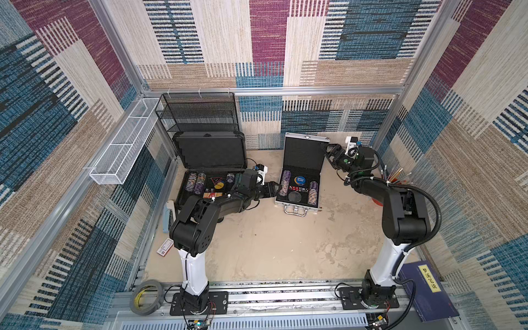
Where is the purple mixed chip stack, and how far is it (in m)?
(198, 187), 1.021 m
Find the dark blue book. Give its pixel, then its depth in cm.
(432, 300), 74.1 cm
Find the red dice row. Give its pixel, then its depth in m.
(291, 187), 1.041 m
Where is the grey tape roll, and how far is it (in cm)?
(157, 284), 77.1 cm
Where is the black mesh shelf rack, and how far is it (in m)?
(186, 112), 1.055 m
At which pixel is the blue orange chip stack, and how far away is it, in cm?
(189, 187), 102.2 cm
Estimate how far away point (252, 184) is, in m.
0.799
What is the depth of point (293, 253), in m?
0.868
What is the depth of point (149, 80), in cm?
92.3
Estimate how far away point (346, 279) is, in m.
0.820
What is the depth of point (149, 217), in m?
1.011
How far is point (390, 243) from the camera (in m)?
0.561
